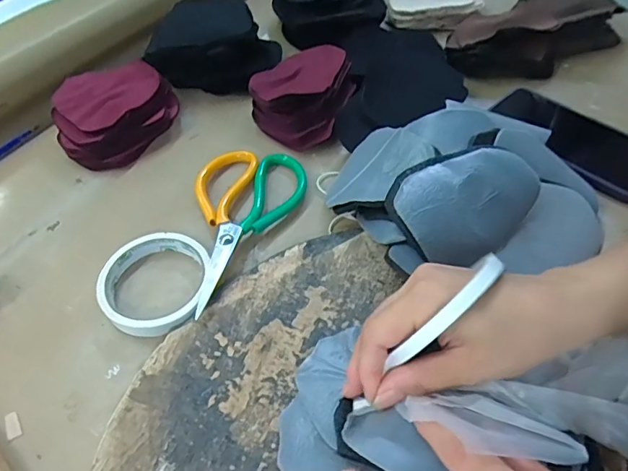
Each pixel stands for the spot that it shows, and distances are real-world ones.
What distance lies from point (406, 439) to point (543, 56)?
0.462m

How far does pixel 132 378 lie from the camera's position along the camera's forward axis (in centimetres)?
35.6

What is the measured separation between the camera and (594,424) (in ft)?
0.942

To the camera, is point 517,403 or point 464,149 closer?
point 517,403

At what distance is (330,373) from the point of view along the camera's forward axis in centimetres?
32.8

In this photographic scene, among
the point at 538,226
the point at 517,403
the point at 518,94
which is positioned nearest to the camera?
the point at 517,403

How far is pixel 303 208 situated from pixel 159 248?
0.131 metres

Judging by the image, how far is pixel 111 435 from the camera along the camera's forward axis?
32.0 centimetres

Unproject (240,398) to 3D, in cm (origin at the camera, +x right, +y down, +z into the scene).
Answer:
(-5.0, 11.0, 33.2)

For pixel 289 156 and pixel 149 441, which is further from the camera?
pixel 289 156

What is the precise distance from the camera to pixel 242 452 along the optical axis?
1.019 ft

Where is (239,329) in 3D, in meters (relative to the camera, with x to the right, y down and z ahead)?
(-0.055, 0.069, 0.363)

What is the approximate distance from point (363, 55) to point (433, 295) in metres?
0.330

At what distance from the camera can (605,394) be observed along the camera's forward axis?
30.0 centimetres

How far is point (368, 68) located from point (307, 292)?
0.258 meters

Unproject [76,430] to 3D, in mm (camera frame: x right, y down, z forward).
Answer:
(-162, 133, 336)

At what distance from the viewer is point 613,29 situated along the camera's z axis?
0.570m

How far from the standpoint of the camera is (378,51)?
515mm

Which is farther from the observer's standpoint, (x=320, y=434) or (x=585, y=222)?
(x=585, y=222)

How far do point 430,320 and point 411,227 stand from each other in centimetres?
11.5

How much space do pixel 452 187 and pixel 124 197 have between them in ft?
0.976

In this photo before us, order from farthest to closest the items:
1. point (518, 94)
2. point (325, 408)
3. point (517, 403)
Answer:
point (518, 94), point (325, 408), point (517, 403)

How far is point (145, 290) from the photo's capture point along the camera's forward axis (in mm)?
401
